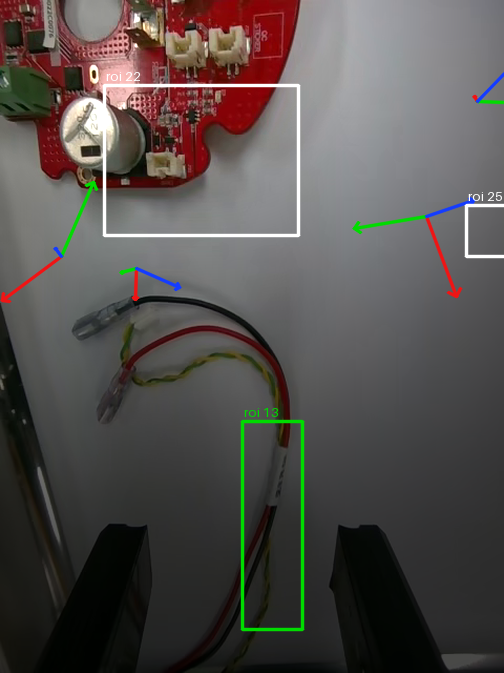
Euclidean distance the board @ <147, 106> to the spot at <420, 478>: 6 inches
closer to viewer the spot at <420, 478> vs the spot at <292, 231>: The spot at <292, 231>
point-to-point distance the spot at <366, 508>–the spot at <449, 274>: 3 inches
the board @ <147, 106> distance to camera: 4 inches
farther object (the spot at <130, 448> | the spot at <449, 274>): The spot at <130, 448>
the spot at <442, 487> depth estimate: 6 inches
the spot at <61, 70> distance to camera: 4 inches
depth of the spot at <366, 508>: 6 inches
